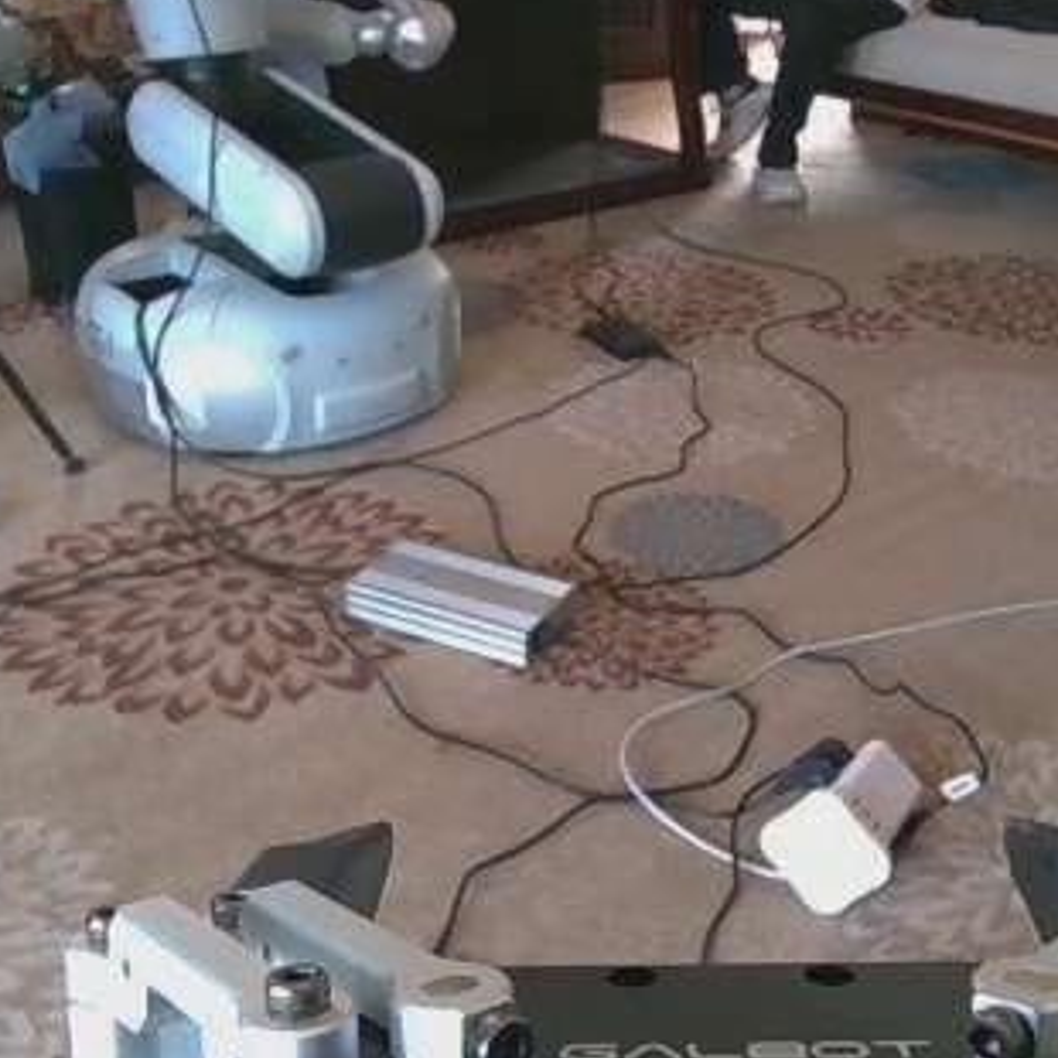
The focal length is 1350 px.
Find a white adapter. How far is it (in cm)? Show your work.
Pixel: (834, 837)
Edge pixels: (820, 790), (889, 875)
Span in the image = √((889 − 820)² + (875 − 790)²) = 109 px
Real span ≈ 9.6 cm
Depth = focal length × real span ÷ span in the image = 1350 × 9.6 ÷ 109 = 118.9 cm
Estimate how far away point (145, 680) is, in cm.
152.0
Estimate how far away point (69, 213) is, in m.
2.46
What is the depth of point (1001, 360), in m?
2.49
